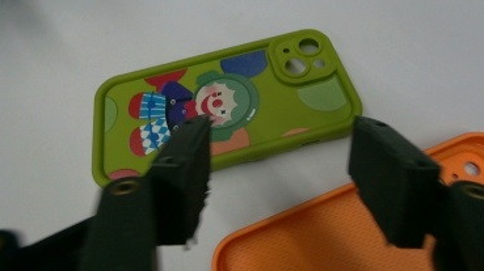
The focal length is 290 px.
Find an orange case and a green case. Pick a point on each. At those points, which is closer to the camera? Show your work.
Orange case: at (323, 234), depth ≈ 13.6 cm
Green case: at (270, 87), depth ≈ 16.9 cm
Depths: 13.6 < 16.9
Closer: orange case
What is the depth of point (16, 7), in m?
0.247
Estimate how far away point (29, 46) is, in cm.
22.2
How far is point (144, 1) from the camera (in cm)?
23.4
